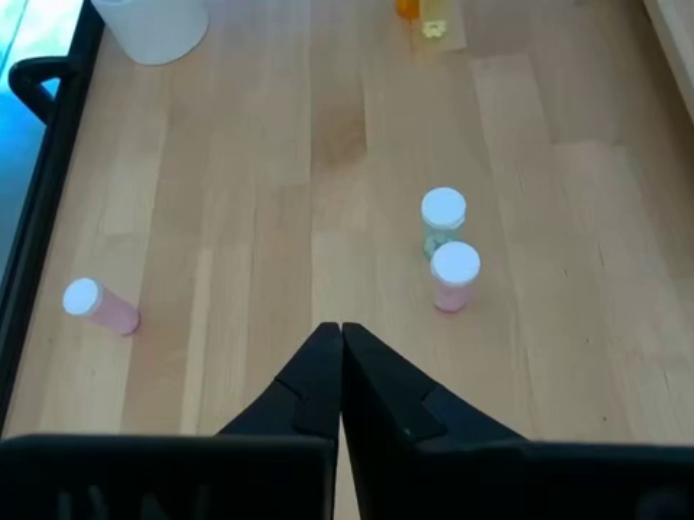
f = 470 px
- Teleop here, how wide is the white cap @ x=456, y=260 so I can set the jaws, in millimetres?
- Approximately 27 millimetres.
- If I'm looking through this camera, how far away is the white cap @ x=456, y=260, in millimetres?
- I'd estimate 270 millimetres.
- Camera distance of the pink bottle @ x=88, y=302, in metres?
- 0.312 metres.
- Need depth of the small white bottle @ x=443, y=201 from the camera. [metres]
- 0.287 metres, roughly.
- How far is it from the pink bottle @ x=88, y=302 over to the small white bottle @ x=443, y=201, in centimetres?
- That's roughly 23.9 centimetres.
